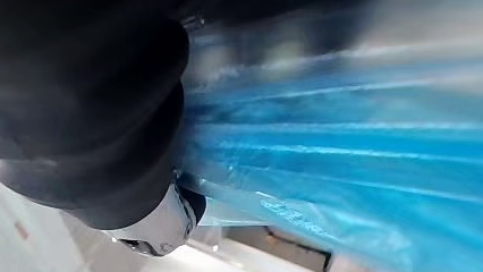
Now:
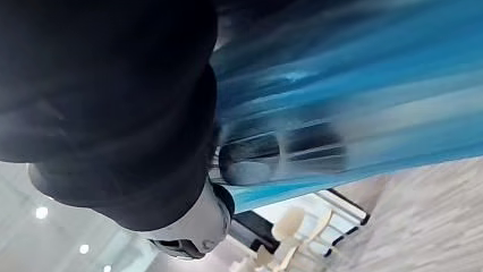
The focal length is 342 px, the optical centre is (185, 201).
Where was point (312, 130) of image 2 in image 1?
moved
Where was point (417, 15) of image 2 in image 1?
moved
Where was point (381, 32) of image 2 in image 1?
moved
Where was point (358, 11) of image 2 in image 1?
moved
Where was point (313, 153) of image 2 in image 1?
moved
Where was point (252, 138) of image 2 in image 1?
moved
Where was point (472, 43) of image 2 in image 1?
moved
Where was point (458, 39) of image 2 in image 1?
moved
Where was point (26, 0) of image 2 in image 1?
on the gripper
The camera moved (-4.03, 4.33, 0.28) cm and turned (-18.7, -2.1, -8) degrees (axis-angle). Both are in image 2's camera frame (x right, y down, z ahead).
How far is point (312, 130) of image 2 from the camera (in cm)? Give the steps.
Match in image 1: it moved, so can't triangulate
Estimated depth ≈ 19.3 cm
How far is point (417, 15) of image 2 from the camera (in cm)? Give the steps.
Match in image 1: it moved, so can't triangulate
Estimated depth ≈ 10.9 cm
